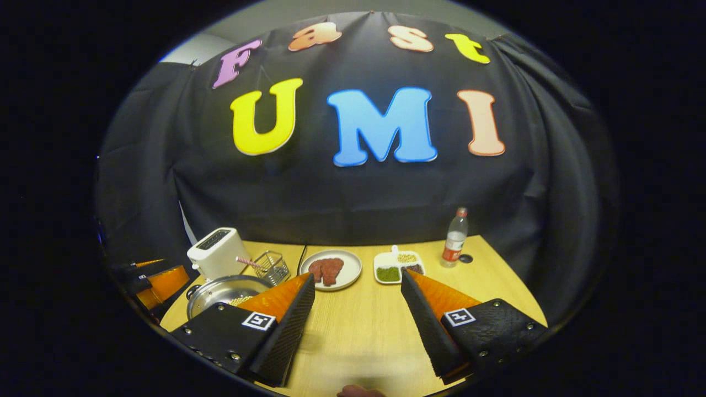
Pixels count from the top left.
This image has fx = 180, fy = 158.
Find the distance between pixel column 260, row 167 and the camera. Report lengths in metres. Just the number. 0.596
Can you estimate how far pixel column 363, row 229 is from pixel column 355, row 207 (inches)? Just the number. 4.3
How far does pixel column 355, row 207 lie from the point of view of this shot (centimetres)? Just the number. 63.5
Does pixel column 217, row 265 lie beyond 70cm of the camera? Nope.
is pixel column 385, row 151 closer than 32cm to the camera Nope.
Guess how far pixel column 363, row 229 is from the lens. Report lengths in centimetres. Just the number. 67.5
